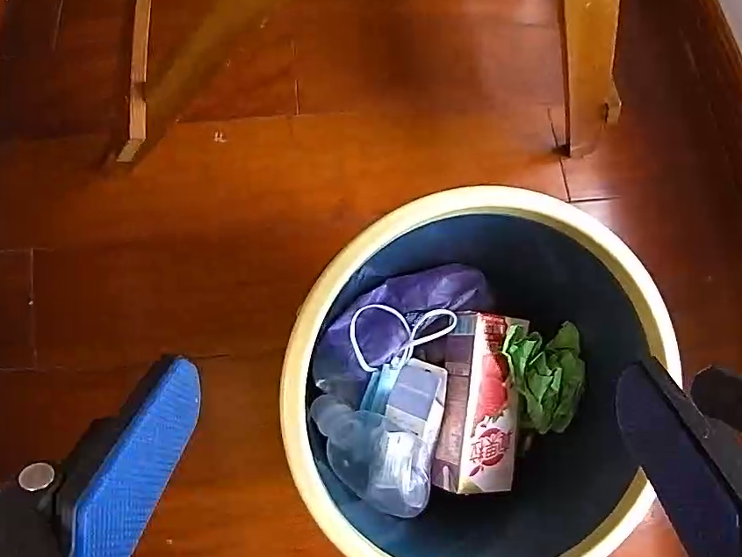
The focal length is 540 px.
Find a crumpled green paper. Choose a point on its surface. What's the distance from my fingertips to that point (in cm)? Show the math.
Where the fingertips would meet: at (407, 359), depth ≈ 13.1 cm
Crumpled green paper: at (548, 370), depth ≈ 37.3 cm
Forward = object depth − fingertip depth = 37.3 − 13.1 = 24.2 cm
Right of the fingertips ≈ 10.2 cm
Down from the fingertips ≈ 7.5 cm
Straight-line distance = √(forward² + right² + down²) = √(24.2² + 10.2² + 7.5²) = 27.3 cm
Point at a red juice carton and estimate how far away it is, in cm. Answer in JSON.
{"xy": [491, 420], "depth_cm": 38.2}
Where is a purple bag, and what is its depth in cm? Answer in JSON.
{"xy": [410, 301], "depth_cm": 40.6}
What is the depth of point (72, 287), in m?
0.446
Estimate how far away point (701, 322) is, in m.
0.606
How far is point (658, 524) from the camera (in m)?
0.541
